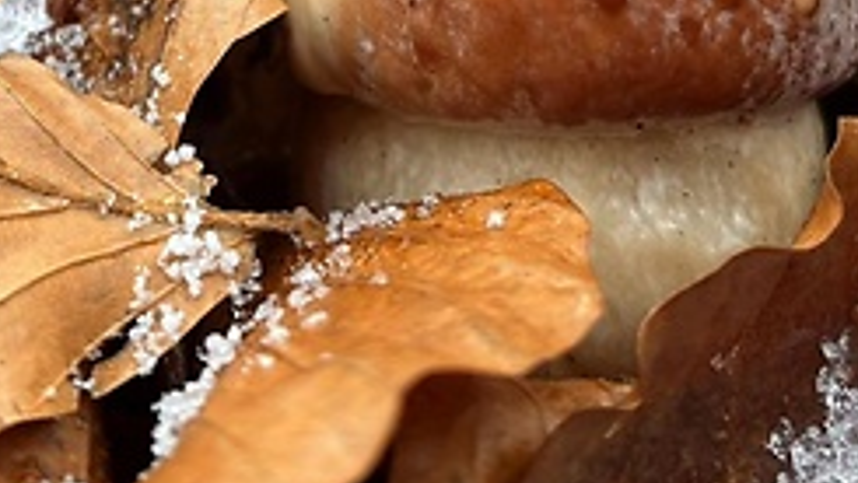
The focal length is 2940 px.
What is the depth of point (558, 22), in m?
0.209
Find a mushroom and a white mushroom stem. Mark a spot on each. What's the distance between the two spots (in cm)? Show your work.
Mushroom: pixel (576, 8), depth ≈ 20.8 cm
White mushroom stem: pixel (607, 176), depth ≈ 21.7 cm
Difference across the image ≈ 1.3 cm
Depth difference = 21.7 − 20.8 = 0.9 cm
Distance = √(difference across the image² + depth difference²) = √(1.3² + 0.9²) = 1.6 cm
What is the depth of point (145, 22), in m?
0.230
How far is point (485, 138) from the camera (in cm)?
21.9
